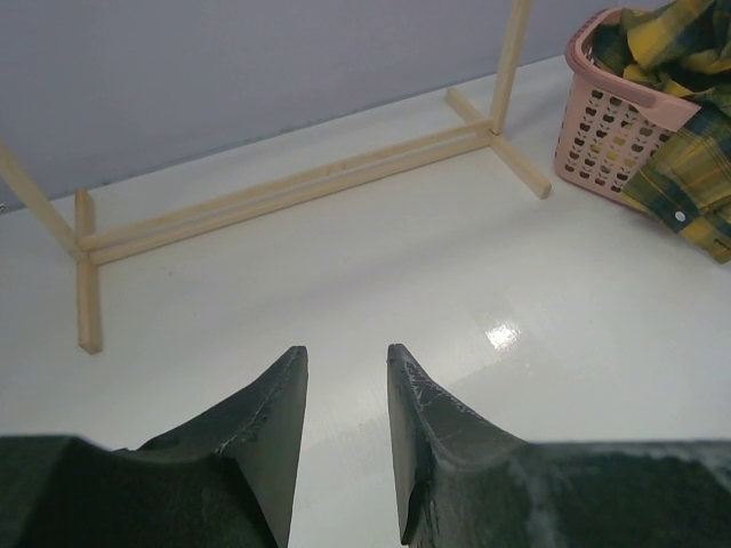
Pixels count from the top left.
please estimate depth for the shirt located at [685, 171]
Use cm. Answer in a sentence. Measured from the camera, the shirt located at [685, 171] is 47.9 centimeters away.
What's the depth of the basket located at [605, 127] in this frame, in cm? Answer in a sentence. Along the camera's viewing axis, the basket located at [605, 127] is 51.7 centimeters out.
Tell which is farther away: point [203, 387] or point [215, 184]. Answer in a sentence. Checking point [203, 387] against point [215, 184], the farther from the camera turns out to be point [215, 184].
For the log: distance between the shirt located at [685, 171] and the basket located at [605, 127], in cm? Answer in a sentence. The distance of the shirt located at [685, 171] from the basket located at [605, 127] is about 9.9 centimeters.
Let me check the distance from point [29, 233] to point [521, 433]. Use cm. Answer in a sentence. The actual distance between point [29, 233] and point [521, 433] is close to 67.3 centimeters.
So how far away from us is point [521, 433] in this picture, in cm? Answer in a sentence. From where the picture was taken, point [521, 433] is about 42.2 centimeters away.
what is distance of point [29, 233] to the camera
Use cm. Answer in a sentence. From the viewpoint of this photo, point [29, 233] is 60.3 centimeters away.
